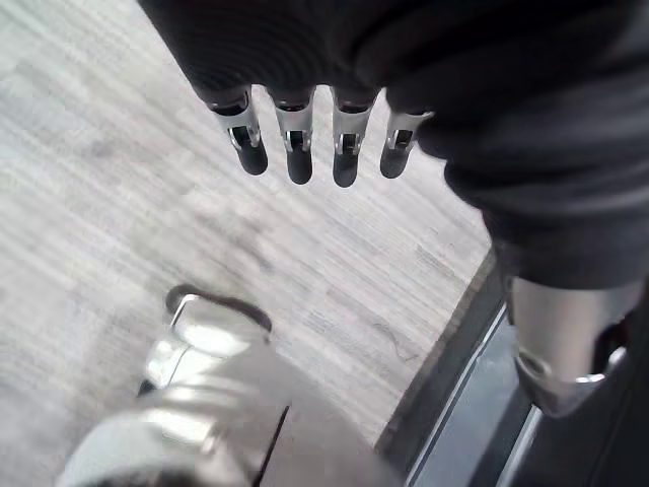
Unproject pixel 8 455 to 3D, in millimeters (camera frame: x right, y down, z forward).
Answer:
(-507, 315, 463)

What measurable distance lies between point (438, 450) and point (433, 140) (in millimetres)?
553

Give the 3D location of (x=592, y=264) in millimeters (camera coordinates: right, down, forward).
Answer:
(52, 2, 63)

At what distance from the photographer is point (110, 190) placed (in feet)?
1.631

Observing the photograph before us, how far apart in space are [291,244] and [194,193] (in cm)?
18.5

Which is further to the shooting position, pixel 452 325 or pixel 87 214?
pixel 452 325

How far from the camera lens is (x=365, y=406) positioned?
0.585 meters

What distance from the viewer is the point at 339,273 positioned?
0.579 metres

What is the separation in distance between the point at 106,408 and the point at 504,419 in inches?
25.33

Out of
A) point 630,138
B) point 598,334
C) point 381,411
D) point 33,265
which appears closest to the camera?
point 630,138

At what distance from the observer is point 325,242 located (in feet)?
1.885

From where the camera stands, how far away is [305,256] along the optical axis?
56.6cm

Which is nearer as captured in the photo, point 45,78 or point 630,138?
point 630,138

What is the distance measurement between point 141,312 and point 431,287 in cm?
52.3

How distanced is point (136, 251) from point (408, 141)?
1.663 ft

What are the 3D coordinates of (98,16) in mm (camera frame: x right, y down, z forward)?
(-385, -385, 500)

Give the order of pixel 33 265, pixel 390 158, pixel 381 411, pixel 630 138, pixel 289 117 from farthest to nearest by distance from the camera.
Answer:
pixel 381 411, pixel 33 265, pixel 390 158, pixel 289 117, pixel 630 138

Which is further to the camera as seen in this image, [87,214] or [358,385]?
[358,385]

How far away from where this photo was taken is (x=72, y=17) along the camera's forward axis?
0.491m

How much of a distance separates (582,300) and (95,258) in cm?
60.5

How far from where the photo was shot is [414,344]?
0.608 m

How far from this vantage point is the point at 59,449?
1.572 ft

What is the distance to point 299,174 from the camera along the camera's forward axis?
180 millimetres
